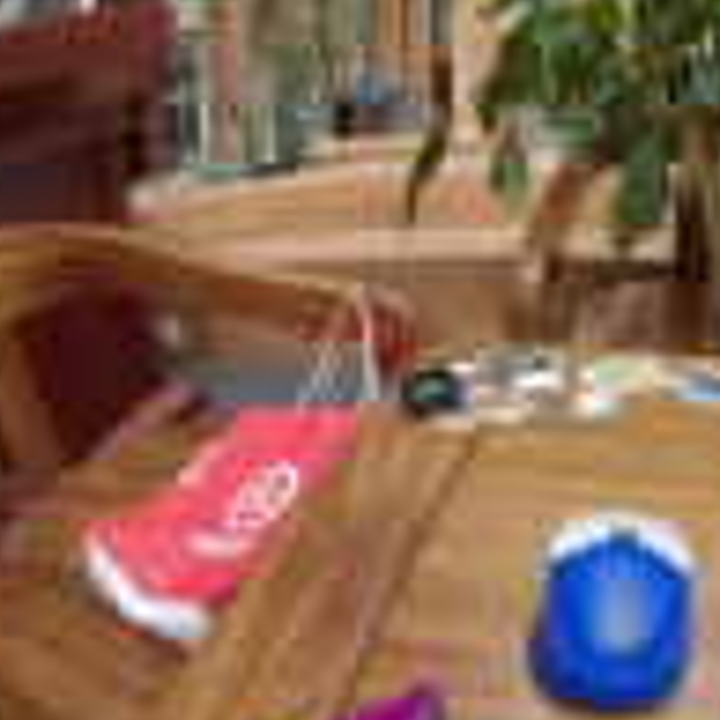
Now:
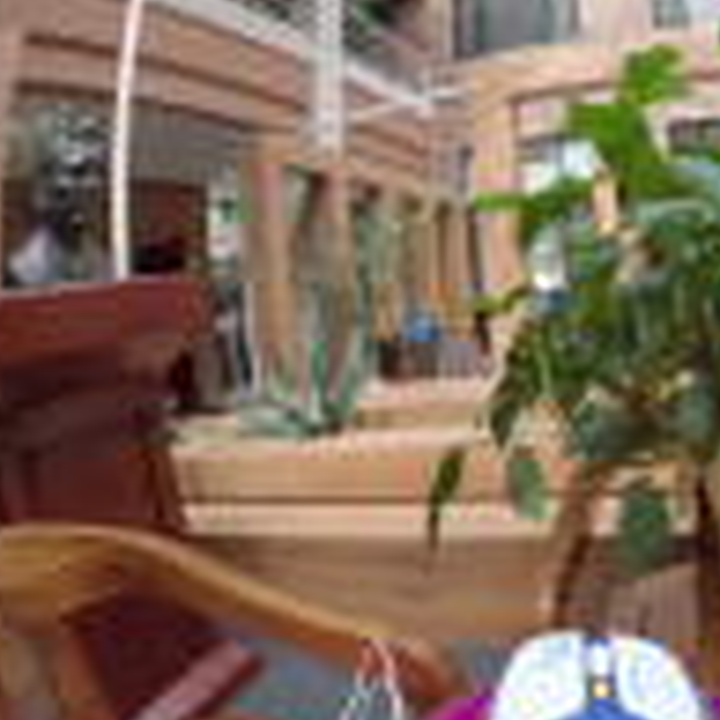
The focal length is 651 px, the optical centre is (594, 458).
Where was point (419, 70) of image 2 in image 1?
out of view
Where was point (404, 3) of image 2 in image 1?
out of view
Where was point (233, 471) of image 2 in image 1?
[183, 215]
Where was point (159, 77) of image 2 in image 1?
out of view
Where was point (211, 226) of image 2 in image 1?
[169, 2]
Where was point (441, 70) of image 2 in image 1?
out of view
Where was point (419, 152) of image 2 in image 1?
out of view
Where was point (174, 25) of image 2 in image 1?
out of view
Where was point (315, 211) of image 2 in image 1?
out of view
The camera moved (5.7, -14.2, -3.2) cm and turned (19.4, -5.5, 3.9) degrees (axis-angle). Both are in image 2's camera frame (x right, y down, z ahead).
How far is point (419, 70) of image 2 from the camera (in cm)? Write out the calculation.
In image 1: out of view, so can't triangulate
Estimated depth ≈ 710.2 cm
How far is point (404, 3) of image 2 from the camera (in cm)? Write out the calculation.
In image 1: out of view, so can't triangulate
Estimated depth ≈ 675.5 cm
